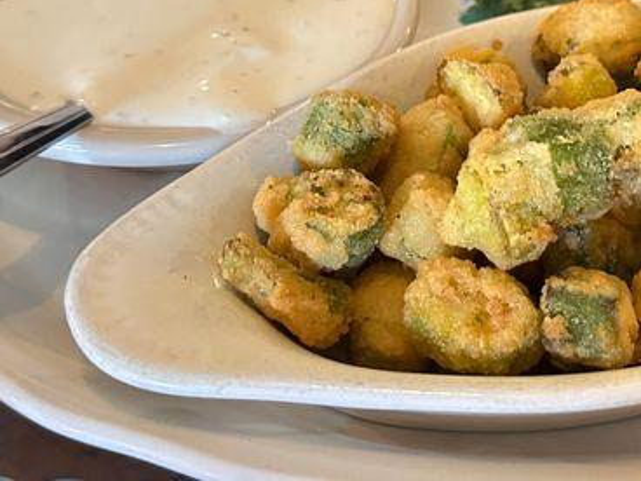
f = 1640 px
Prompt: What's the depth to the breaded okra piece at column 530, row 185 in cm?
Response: 31.0cm

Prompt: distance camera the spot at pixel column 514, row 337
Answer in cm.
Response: 30.9cm

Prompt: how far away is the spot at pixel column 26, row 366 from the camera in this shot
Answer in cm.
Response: 33.4cm

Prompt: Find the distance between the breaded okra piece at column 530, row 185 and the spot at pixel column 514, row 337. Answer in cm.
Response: 2.9cm

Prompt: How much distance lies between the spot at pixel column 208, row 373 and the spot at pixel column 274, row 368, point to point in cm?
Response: 1.2cm

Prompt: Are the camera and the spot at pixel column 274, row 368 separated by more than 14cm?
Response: yes

